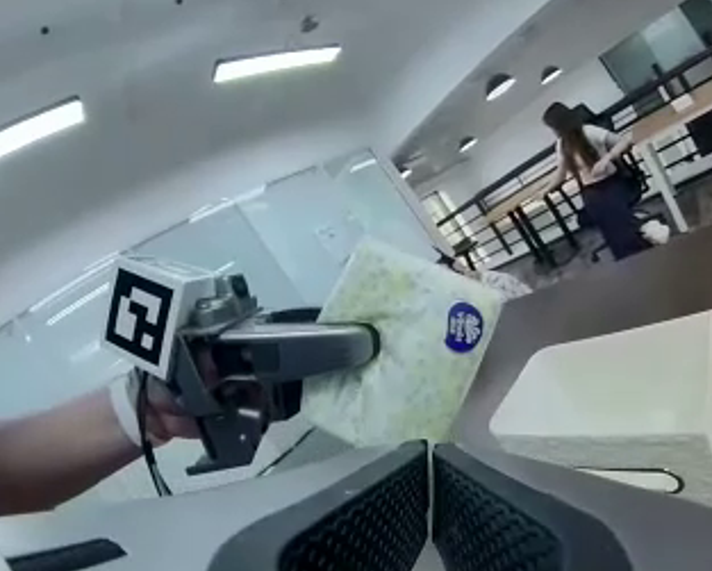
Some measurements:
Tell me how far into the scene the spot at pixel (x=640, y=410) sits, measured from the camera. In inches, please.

6.4 in

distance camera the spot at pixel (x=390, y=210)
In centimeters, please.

423.7 cm

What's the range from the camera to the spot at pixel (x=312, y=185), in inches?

153.5 in

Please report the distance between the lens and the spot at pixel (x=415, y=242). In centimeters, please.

421.1 cm

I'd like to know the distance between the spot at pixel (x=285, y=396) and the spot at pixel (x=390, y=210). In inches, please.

163.1 in

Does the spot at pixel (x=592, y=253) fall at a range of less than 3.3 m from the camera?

Yep

